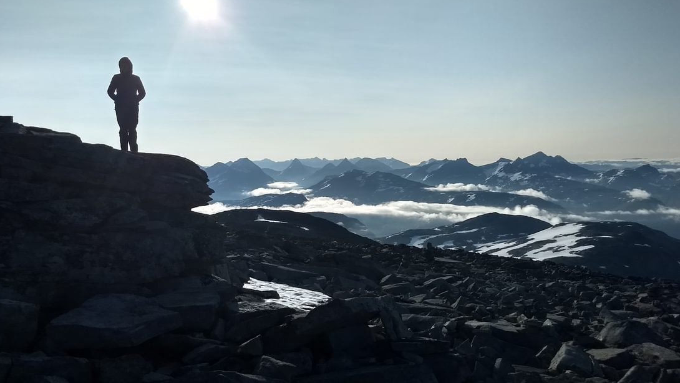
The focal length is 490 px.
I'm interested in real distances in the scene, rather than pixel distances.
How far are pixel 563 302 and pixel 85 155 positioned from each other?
21314 millimetres

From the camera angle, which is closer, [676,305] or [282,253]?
[676,305]

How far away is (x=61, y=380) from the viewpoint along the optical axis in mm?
9155

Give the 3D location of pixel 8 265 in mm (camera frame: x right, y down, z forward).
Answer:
(-7869, 1752, 11659)

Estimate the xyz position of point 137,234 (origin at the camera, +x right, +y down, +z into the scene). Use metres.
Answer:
(-5.72, 1.22, 13.82)

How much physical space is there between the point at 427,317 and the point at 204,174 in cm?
940

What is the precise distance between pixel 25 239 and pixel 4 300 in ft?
6.99

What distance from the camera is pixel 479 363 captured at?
13.8 m

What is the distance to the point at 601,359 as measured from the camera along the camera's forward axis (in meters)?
14.8

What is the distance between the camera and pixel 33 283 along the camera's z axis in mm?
11733

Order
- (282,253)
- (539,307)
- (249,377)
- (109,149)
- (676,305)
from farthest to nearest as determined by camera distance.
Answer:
1. (282,253)
2. (676,305)
3. (539,307)
4. (109,149)
5. (249,377)

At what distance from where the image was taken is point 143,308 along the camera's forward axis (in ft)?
38.1

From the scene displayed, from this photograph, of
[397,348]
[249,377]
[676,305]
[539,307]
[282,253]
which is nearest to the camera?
[249,377]

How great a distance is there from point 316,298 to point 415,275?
13.1 m

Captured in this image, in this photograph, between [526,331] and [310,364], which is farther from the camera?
[526,331]

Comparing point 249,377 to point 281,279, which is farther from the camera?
point 281,279

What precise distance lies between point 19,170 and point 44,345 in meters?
5.16

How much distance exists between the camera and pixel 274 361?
34.4 ft

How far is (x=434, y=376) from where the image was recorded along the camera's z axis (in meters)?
11.6

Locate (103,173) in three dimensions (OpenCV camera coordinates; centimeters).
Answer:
(-679, -52, 1409)

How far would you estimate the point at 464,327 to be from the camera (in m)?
16.6

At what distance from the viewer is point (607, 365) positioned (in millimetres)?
14607

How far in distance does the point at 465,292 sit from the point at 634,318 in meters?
7.09
